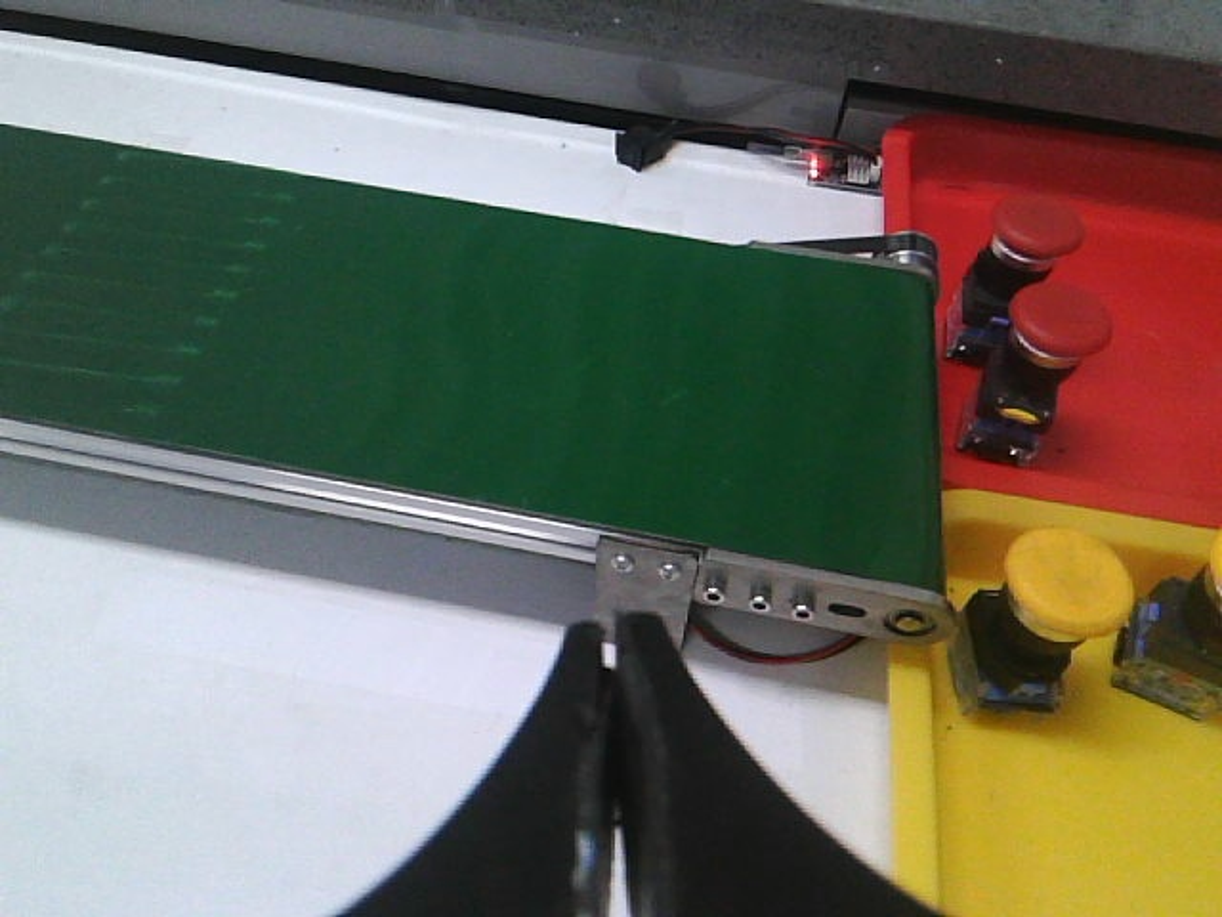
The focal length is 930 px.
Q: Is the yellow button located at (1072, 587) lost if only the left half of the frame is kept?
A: yes
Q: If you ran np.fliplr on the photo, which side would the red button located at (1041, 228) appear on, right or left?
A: left
